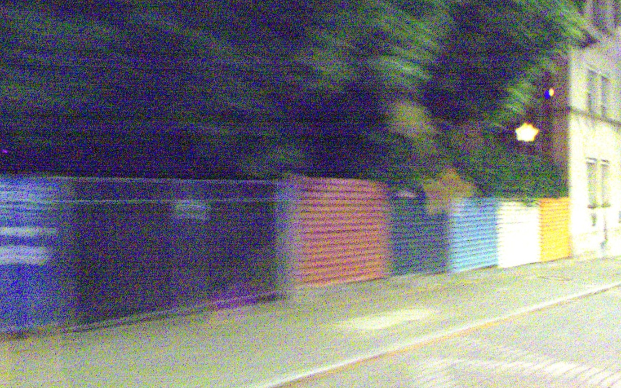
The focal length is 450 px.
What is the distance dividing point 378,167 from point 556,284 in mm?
4619

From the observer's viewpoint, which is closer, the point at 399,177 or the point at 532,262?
the point at 399,177

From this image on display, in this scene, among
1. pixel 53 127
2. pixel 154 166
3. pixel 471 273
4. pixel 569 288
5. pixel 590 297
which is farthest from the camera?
pixel 154 166

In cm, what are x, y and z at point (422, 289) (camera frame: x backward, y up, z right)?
(-849, -176, 215)

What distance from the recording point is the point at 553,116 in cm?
1466

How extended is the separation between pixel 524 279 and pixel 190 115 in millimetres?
8135

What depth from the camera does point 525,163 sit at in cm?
1209

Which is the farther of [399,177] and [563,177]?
[563,177]

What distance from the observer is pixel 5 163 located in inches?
958

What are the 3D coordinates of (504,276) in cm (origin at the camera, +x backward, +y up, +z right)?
(-1060, -189, 463)

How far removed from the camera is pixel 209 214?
1246 cm

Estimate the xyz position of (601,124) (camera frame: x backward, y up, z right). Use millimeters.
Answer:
(-15756, 2314, 10102)

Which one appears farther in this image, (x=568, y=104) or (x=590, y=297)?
(x=568, y=104)

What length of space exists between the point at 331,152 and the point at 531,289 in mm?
4740

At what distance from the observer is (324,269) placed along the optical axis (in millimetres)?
7501

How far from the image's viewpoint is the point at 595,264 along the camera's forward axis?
43.7 ft

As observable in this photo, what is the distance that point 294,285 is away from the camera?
7164mm

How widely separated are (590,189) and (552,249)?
3.42m

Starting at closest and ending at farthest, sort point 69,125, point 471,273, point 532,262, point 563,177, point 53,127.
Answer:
point 53,127 → point 69,125 → point 471,273 → point 532,262 → point 563,177

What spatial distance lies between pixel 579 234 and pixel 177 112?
1334 cm

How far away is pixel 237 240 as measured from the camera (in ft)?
37.1

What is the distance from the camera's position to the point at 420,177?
8.85 metres

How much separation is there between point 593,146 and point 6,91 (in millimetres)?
16494
